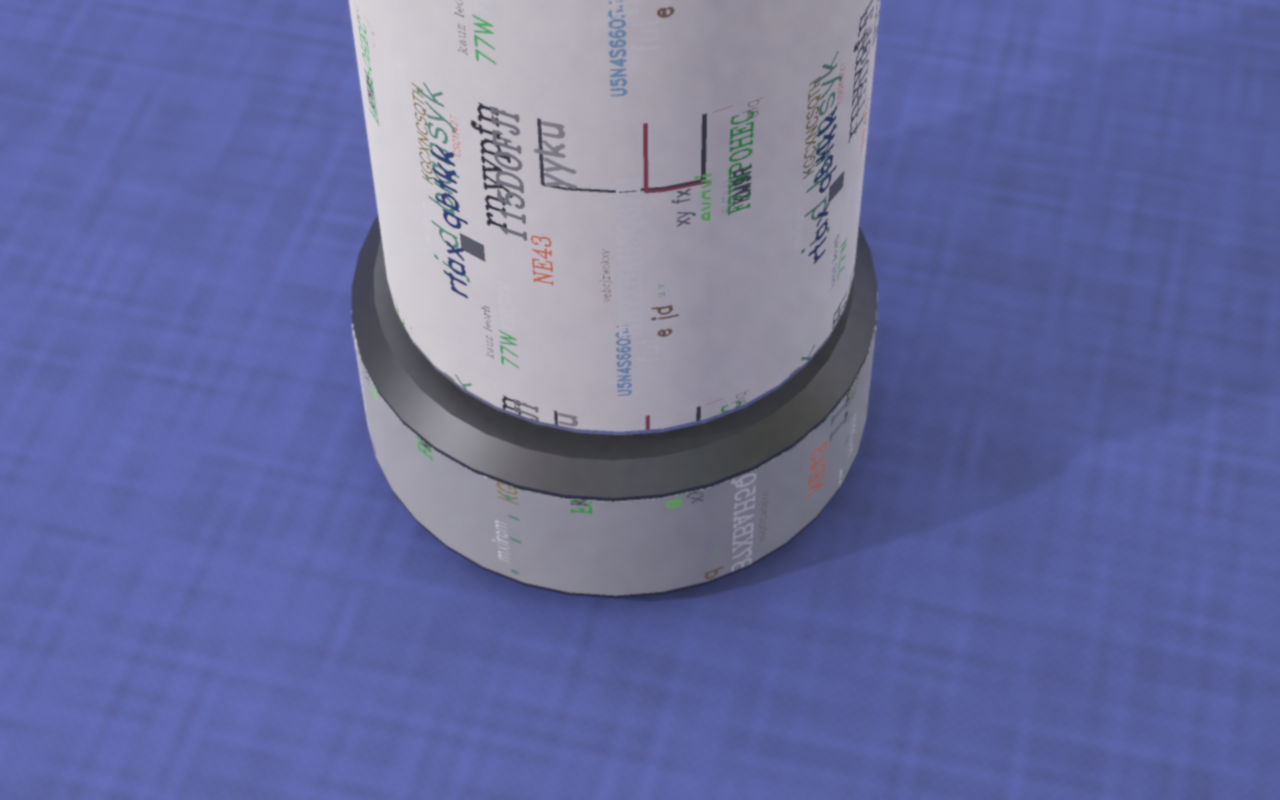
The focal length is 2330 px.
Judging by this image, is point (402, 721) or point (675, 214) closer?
point (675, 214)

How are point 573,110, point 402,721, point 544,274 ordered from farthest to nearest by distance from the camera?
point 402,721 > point 544,274 > point 573,110

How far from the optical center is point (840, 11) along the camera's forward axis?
301 mm

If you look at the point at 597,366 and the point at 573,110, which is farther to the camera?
the point at 597,366

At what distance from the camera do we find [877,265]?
421 millimetres

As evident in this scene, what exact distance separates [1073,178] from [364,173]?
132mm

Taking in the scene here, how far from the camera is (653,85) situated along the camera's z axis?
292 mm

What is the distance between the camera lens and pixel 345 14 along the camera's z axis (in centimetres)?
46.3

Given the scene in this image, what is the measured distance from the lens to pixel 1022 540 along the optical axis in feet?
1.255

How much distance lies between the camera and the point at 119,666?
0.369 metres

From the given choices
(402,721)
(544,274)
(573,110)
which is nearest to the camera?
(573,110)

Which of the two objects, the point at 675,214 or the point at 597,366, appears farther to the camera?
the point at 597,366

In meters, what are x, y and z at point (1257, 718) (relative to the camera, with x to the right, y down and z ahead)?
(0.096, 0.049, 0.361)

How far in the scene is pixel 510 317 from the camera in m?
0.331

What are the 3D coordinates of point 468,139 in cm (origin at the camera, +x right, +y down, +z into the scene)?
(-2.3, -3.4, 30.6)

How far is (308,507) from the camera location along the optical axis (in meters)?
0.388

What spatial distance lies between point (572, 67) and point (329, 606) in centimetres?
12.1

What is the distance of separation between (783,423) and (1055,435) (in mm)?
63

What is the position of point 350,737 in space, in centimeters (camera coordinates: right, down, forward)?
(-4.5, 5.2, 36.0)

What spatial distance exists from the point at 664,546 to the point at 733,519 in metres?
0.012

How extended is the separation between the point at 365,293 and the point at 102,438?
0.059 m

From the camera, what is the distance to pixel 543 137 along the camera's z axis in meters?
0.300
